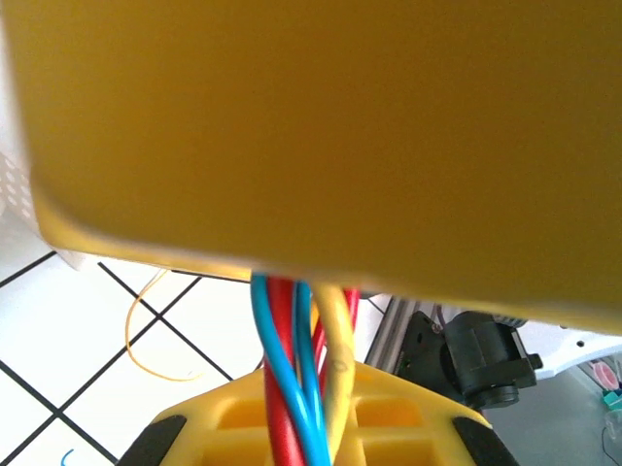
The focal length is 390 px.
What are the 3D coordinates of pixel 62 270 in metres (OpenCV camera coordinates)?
(-0.205, 0.029, 0.316)

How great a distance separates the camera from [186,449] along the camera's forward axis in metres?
0.056

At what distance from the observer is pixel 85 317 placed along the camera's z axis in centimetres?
30.7

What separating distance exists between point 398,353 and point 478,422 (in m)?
0.434

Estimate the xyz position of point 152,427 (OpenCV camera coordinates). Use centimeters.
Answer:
(-2.6, 3.2, 6.2)

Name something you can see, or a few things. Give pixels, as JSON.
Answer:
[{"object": "cables", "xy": [283, 389]}]

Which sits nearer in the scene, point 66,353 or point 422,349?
point 66,353

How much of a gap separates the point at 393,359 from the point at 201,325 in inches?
9.34

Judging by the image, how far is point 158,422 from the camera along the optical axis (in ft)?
0.207

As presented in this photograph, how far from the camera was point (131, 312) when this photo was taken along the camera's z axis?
32.9 centimetres

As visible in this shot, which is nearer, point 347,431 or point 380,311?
point 347,431

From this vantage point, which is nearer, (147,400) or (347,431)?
(347,431)

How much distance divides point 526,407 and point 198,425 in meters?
0.635

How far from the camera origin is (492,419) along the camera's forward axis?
50.6cm

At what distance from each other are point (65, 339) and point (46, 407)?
0.159ft

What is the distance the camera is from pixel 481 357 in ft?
1.170

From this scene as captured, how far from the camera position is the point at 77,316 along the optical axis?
304mm

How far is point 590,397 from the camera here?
2.170ft
